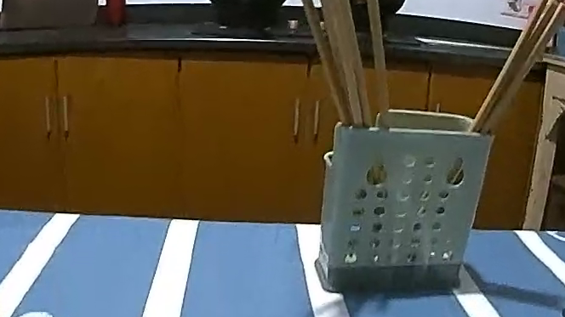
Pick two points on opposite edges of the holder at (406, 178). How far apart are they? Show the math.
True size ≈ 16.1 cm
Edges: (397, 290), (411, 111)
Size in the image = √((411 − 397)² + (290 − 111)²) = 180 px
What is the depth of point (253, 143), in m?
1.61
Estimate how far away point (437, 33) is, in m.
2.03
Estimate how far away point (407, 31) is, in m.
2.03
